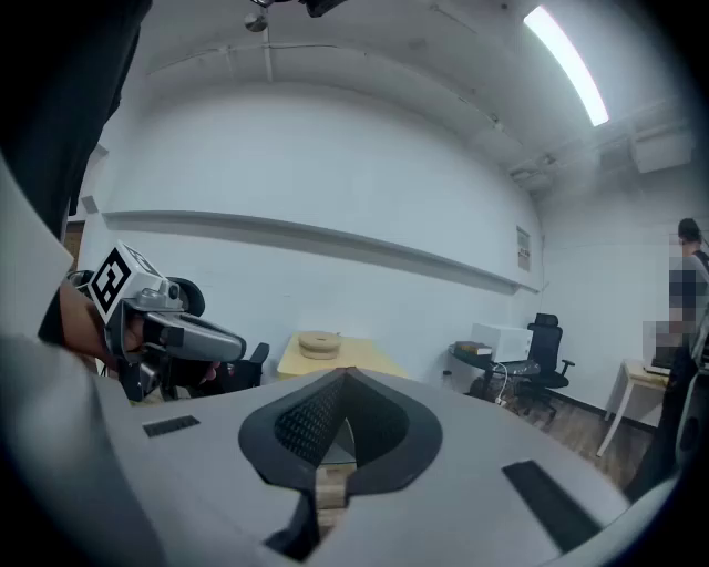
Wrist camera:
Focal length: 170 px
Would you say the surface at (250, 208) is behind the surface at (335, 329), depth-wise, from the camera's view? No.
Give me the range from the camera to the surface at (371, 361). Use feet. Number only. 2.9
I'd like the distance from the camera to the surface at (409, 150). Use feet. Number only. 4.1
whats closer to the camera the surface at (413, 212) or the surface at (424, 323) surface at (413, 212)
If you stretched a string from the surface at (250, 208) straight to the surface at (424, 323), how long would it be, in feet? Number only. 5.4
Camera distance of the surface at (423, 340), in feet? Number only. 4.7
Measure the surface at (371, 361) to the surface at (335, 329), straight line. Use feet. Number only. 1.5
